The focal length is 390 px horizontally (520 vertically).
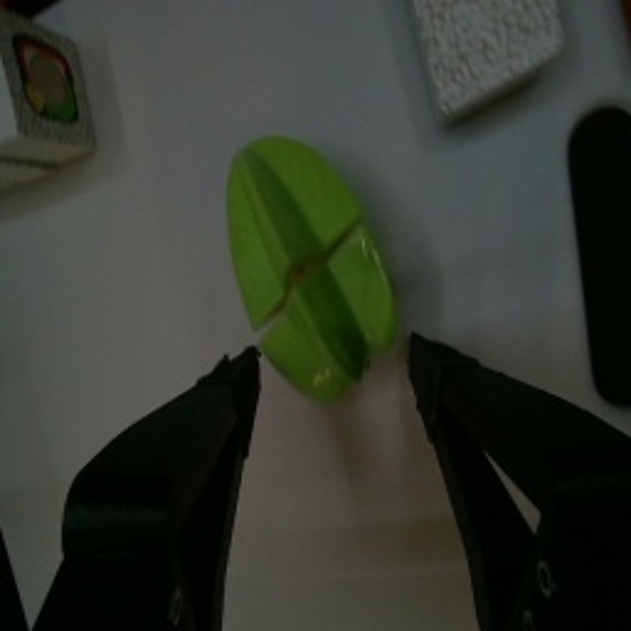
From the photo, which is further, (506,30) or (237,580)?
(237,580)

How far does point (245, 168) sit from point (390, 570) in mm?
140

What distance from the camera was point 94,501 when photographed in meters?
0.07

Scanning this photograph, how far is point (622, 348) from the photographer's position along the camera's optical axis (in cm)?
13.3

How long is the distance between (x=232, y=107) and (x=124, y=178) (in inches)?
2.42

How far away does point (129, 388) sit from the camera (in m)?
0.20

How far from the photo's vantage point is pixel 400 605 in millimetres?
172

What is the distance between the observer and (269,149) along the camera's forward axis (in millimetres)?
132

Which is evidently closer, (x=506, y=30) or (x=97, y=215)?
(x=506, y=30)

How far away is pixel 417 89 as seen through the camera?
14.0cm

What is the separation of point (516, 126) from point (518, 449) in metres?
0.09

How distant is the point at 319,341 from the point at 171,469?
6.0 centimetres

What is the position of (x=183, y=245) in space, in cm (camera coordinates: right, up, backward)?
(-6.0, 2.5, -17.7)

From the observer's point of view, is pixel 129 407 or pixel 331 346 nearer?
pixel 331 346

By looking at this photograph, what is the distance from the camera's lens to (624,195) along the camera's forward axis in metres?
0.13

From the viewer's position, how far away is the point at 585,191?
5.10 inches

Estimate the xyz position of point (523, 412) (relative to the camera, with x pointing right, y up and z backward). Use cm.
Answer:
(4.8, -1.6, -8.8)

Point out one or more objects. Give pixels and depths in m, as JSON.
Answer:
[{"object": "starfruit", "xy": [309, 267], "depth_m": 0.126}]
